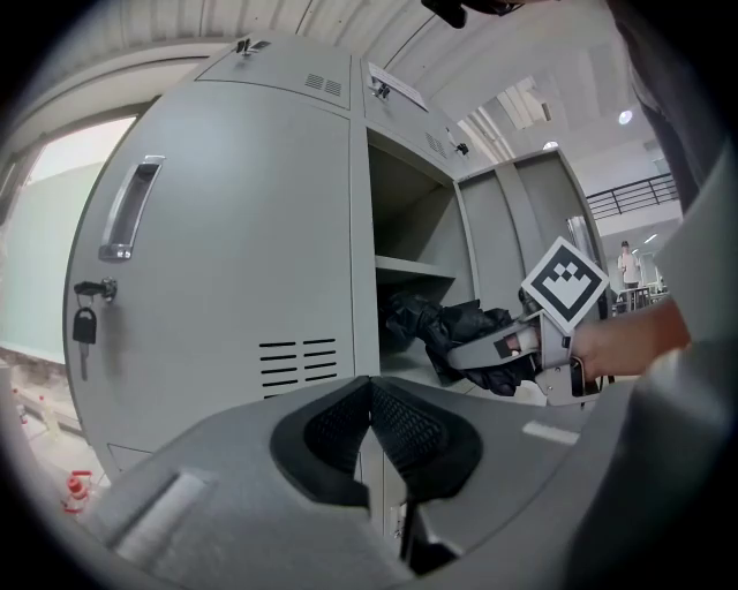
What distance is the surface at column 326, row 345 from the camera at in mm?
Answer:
The surface at column 326, row 345 sits about 152 millimetres away.
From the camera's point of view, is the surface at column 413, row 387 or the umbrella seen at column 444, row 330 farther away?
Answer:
The umbrella seen at column 444, row 330 is more distant.
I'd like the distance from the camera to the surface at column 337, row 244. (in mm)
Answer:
About 171 millimetres from the camera.
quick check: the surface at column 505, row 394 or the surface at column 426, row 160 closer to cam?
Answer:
Should be the surface at column 505, row 394.
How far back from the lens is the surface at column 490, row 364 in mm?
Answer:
Around 157 millimetres.
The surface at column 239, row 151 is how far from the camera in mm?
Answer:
123 millimetres from the camera.
